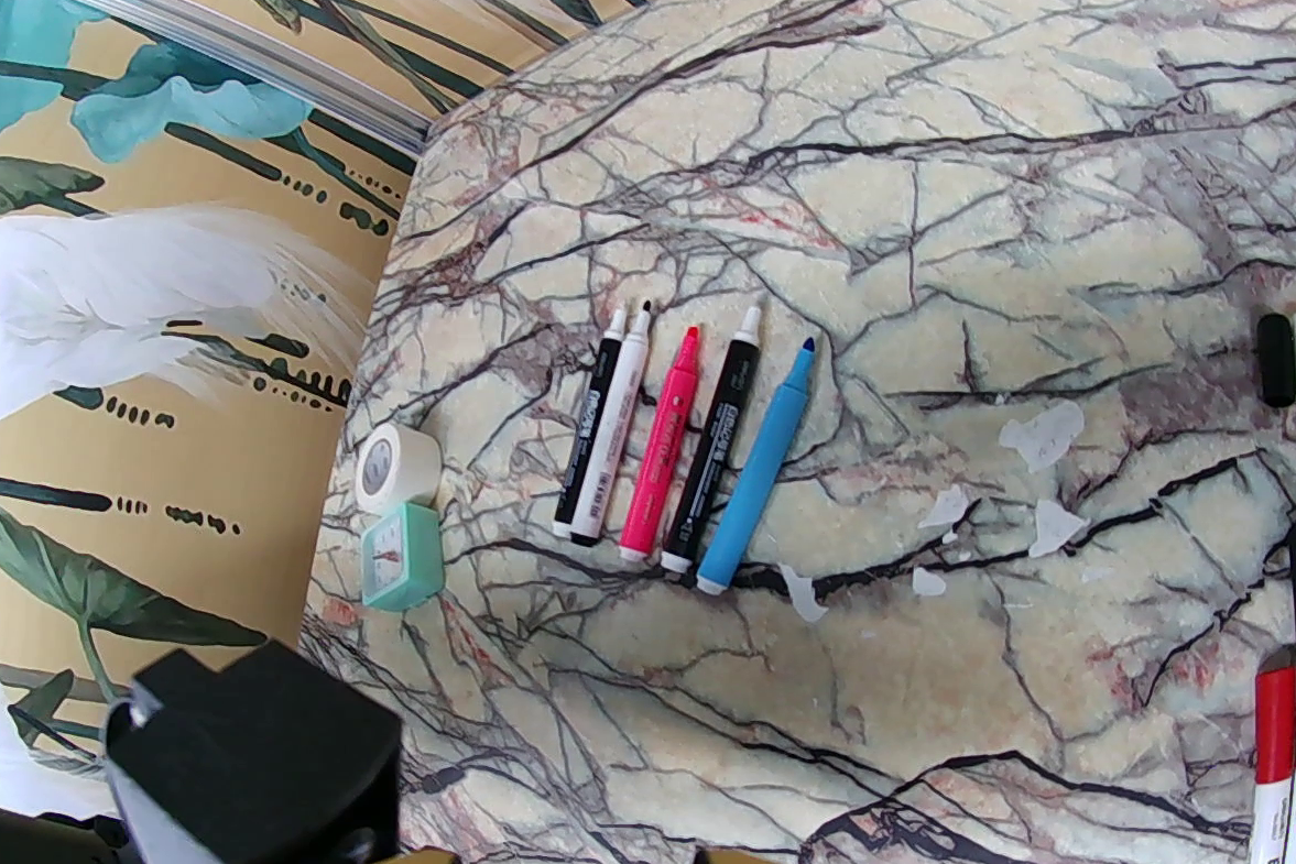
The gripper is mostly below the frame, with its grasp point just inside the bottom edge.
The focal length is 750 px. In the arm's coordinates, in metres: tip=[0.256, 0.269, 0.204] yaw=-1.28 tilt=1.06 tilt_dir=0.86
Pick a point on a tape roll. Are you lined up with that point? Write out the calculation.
Tape roll: pixel (395, 462)
Spot straight below the gripper: (983, 728)
Offset right in the picture ≈ -0.355 m
Offset up in the picture ≈ 0.190 m
Picture right, in the arm's axes = (cos(yaw), sin(yaw)) = (cos(-1.28), sin(-1.28)) = (0.287, -0.958)
Picture up, in the arm's axes = (-sin(yaw), cos(yaw)) = (0.958, 0.287)
Move = offset right × picture right + offset up × picture up = -0.355 × (0.287, -0.958) + 0.190 × (0.958, 0.287) = (0.080, 0.395) m
Goal = tip + move = (0.256, 0.269) + (0.080, 0.395) = (0.336, 0.664) m
Distance to move = √(0.080² + 0.395²) = 0.403 m
Lined up (within 0.02 m)? 0.403 ≥ 0.02, so no
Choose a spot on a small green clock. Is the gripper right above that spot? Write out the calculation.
Small green clock: pixel (399, 556)
Spot straight below the gripper: (983, 728)
Offset right in the picture ≈ -0.352 m
Offset up in the picture ≈ 0.123 m
Picture right, in the arm's axes = (cos(yaw), sin(yaw)) = (cos(-1.28), sin(-1.28)) = (0.287, -0.958)
Picture up, in the arm's axes = (-sin(yaw), cos(yaw)) = (0.958, 0.287)
Move = offset right × picture right + offset up × picture up = -0.352 × (0.287, -0.958) + 0.123 × (0.958, 0.287) = (0.017, 0.373) m
Goal = tip + move = (0.256, 0.269) + (0.017, 0.373) = (0.273, 0.642) m
Distance to move = √(0.017² + 0.373²) = 0.373 m
Lined up (within 0.02 m)? 0.373 ≥ 0.02, so no
